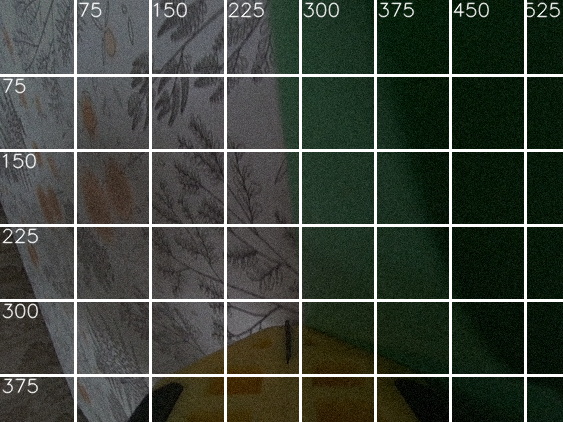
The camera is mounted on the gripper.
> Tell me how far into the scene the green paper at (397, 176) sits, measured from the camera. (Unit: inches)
2.3 in
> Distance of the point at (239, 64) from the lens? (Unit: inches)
3.2 in
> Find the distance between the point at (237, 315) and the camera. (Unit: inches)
4.5 in
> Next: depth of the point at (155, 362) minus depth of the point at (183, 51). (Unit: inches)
3.9 in
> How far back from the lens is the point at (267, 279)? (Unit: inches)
3.8 in
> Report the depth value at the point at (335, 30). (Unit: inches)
2.4 in
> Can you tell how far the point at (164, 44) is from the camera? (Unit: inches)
3.9 in
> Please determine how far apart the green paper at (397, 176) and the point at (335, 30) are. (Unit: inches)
1.1 in
